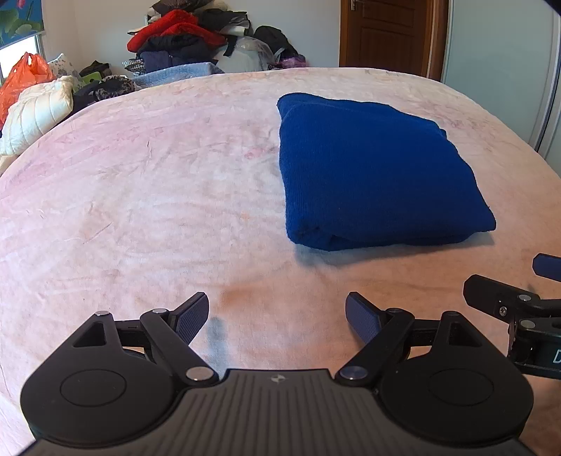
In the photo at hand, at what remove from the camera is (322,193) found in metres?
0.194

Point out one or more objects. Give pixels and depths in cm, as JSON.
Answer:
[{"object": "folded blue sweater", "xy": [372, 168], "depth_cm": 21.1}, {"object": "bed", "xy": [147, 196], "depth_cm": 25.7}]

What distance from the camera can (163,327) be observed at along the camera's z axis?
0.265ft

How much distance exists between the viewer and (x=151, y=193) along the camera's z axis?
26.1cm

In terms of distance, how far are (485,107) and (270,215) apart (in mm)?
1152

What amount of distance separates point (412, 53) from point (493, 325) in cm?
259.7

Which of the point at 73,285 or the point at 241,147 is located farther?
the point at 241,147

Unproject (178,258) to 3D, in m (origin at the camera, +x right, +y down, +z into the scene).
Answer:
(-0.080, 0.021, 0.199)

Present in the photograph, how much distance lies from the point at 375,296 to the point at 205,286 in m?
0.119

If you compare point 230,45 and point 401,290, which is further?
point 230,45

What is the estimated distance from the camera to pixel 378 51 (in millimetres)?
1795

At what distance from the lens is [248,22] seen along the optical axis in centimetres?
164.3

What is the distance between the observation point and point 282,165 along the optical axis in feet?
0.765

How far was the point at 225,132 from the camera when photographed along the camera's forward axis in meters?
0.353

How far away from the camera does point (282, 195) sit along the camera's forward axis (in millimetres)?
248

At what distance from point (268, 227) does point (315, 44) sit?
7.612 ft

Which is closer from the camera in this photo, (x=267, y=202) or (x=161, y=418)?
(x=161, y=418)

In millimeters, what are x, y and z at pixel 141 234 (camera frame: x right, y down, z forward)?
(-126, 2, 218)
